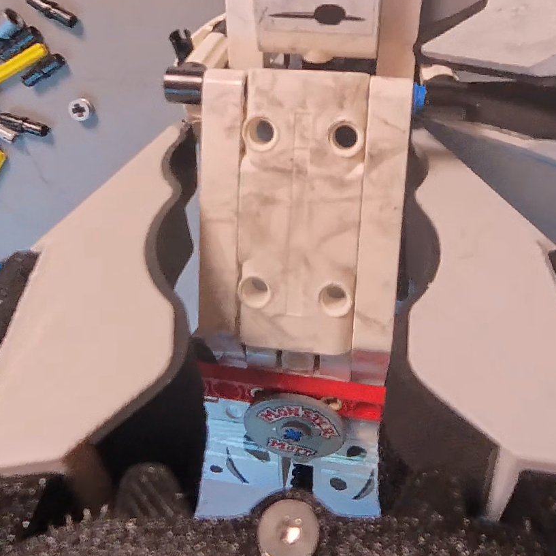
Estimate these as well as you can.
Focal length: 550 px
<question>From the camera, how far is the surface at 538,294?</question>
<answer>Roughly 8.4 centimeters</answer>
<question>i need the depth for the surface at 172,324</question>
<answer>Roughly 8.2 centimeters</answer>
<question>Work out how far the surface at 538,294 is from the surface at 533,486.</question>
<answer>Roughly 3.1 centimeters</answer>
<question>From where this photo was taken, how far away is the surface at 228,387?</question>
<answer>Roughly 13.1 centimeters</answer>
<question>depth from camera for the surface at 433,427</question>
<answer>Roughly 7.4 centimeters</answer>
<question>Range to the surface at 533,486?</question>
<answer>Roughly 6.5 centimeters</answer>
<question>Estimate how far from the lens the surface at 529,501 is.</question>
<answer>Roughly 6.5 centimeters</answer>
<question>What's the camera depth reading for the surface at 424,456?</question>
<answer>Roughly 7.9 centimeters</answer>
